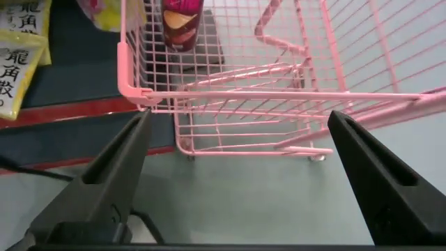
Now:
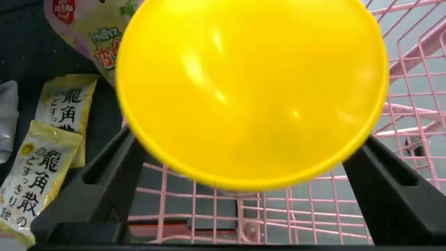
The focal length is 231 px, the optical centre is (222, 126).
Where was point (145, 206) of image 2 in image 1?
[110, 87]
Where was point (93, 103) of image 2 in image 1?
[50, 16]
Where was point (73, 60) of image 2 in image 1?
out of view
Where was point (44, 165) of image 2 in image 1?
[12, 60]
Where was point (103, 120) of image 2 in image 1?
[63, 30]
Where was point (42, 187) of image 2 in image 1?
[14, 76]
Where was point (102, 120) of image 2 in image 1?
[62, 29]
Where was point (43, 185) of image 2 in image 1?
[15, 75]
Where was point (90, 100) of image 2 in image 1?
[48, 12]
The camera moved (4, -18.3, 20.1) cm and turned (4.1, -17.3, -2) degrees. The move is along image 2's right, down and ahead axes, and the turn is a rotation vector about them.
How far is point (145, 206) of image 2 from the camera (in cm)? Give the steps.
In image 1: (110, 87)
Lens distortion: small
Corrected for the turn = (110, 87) rotated by (-4.1, 17.3, 2) degrees = (189, 104)
Shift in y = 104 - 206 = -102 px
Pixels from centre = 104 - 126 = -22 px
Depth = (focal length * move down - pixels from centre * move ahead) / shift = (231 * (-18.3) - (-22) * 20.1) / (-102) = (-4227.3 - (-442.2)) / (-102) = -3785.1 / (-102) = 37.1 cm
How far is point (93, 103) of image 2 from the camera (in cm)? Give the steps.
In image 1: (50, 16)
Lens distortion: small
Corrected for the turn = (50, 16) rotated by (-4.1, 17.3, 2) degrees = (147, 46)
Shift in y = 46 - 103 = -57 px
Pixels from centre = 46 - 126 = -80 px
Depth = (focal length * move down - pixels from centre * move ahead) / shift = (231 * (-18.3) - (-80) * 20.1) / (-57) = (-4227.3 - (-1608)) / (-57) = -2619.3 / (-57) = 46.0 cm
